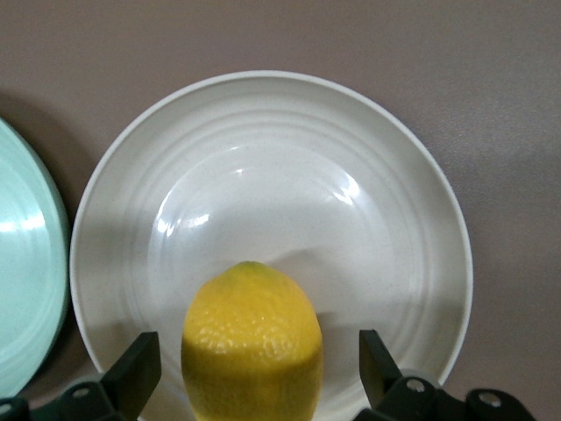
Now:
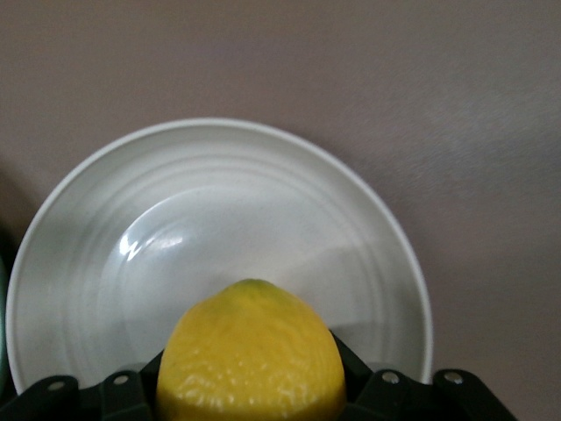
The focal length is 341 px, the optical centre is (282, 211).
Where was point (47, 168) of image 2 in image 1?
[107, 124]
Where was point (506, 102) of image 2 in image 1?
[548, 61]
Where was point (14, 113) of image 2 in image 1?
[79, 73]
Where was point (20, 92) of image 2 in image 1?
[85, 53]
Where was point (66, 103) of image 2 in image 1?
[126, 63]
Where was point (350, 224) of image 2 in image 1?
[393, 173]
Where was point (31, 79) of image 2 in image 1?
[96, 41]
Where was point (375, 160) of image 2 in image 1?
[417, 117]
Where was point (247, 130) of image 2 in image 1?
[301, 81]
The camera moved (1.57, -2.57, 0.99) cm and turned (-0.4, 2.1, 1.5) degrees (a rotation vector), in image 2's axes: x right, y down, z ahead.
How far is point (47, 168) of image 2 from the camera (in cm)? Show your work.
Same point in image 1: (107, 124)
Lens distortion: small
Corrected for the turn = (107, 124) rotated by (0.4, -2.1, -1.5) degrees = (88, 125)
Parallax in y = 125 - 168 = -43 px
Pixels from centre = 125 - 211 = -86 px
Depth = (focal length · move down - pixels from centre · move ahead) / parallax = (341 · (-2.57) - (-86) · 0.99) / (-43) = (-876.37 - (-85.14)) / (-43) = -791.23 / (-43) = 18.4 cm
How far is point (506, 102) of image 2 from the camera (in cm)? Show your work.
Same point in image 1: (548, 61)
Lens distortion: small
Corrected for the turn = (548, 61) rotated by (0.4, -2.1, -1.5) degrees = (525, 56)
Parallax in y = 56 - 102 = -46 px
Pixels from centre = 56 - 211 = -155 px
Depth = (focal length · move down - pixels from centre · move ahead) / parallax = (341 · (-2.57) - (-155) · 0.99) / (-46) = (-876.37 - (-153.45)) / (-46) = -722.92 / (-46) = 15.7 cm
